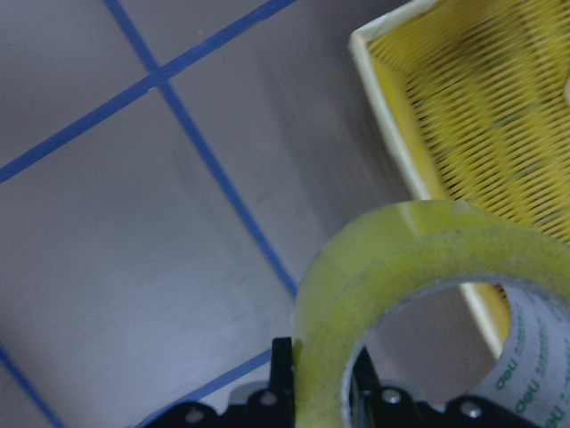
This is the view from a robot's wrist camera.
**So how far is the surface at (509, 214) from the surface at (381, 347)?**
Best guess: 15.0 cm.

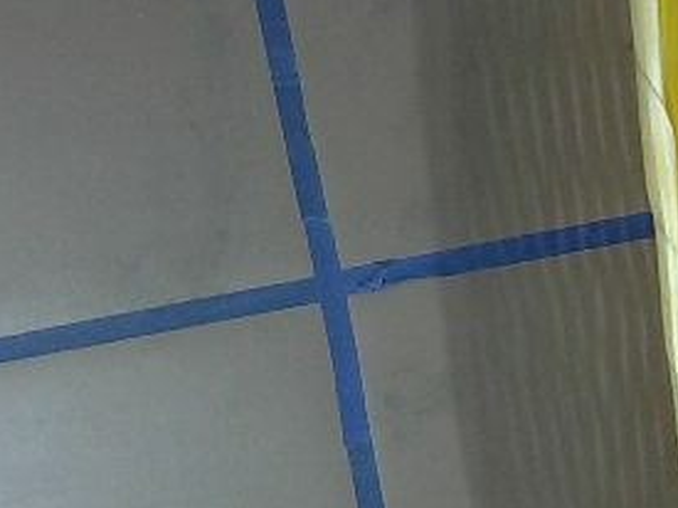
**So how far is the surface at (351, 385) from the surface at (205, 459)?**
Best guess: 6.3 cm.

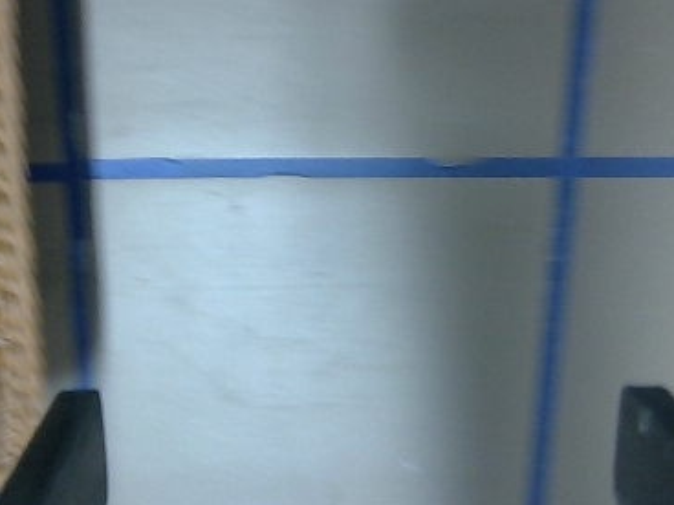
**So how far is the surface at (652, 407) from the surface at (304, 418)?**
Best guess: 32.8 cm.

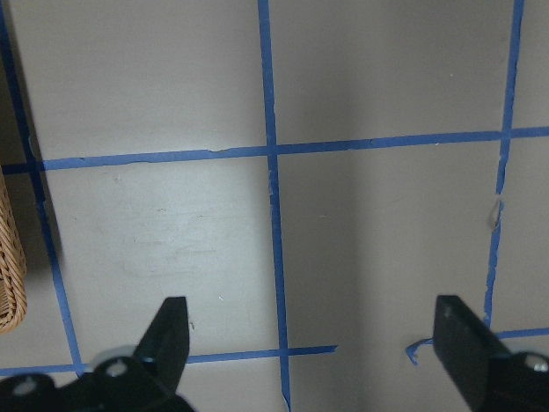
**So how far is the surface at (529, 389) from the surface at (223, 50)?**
Best guess: 36.2 cm.

